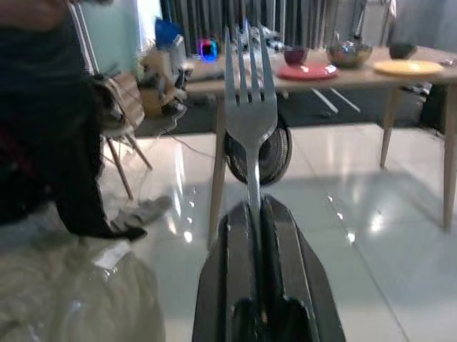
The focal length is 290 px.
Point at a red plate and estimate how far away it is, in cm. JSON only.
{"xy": [307, 71], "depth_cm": 96.2}
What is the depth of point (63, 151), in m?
0.849
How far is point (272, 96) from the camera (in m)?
0.130
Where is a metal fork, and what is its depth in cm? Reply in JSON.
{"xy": [251, 115], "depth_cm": 12.8}
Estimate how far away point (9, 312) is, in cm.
60.1
